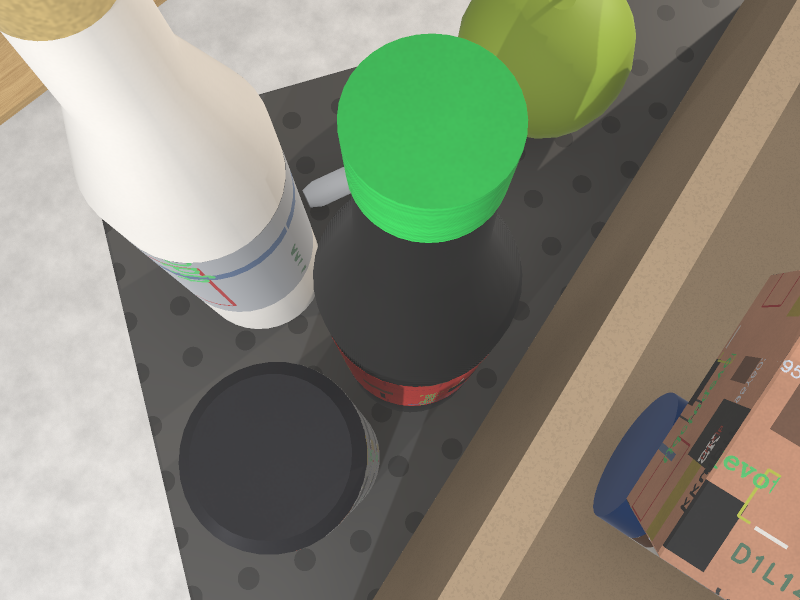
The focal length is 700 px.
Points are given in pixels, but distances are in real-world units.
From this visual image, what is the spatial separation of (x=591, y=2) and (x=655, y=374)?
0.169 metres

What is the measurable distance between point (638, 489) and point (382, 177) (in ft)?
0.633

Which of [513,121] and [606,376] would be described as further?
[606,376]

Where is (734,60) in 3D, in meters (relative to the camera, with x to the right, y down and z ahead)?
(0.115, -0.082, 0.240)

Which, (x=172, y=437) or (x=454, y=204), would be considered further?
(x=172, y=437)

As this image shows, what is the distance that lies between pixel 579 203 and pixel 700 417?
0.478 ft

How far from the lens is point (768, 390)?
19.7 cm

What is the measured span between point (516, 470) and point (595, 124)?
0.830 feet

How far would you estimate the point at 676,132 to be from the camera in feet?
0.927

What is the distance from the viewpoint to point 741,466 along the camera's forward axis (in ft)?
0.648

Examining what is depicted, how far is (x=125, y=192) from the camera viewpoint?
185 mm

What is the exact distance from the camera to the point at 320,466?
0.192 m

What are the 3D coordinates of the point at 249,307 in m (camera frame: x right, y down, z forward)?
(-0.063, 0.003, 0.291)

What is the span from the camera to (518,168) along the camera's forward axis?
0.355 meters

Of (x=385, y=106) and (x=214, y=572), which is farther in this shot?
(x=214, y=572)

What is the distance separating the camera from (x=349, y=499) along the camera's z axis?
0.192 metres

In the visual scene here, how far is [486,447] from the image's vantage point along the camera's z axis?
0.243m
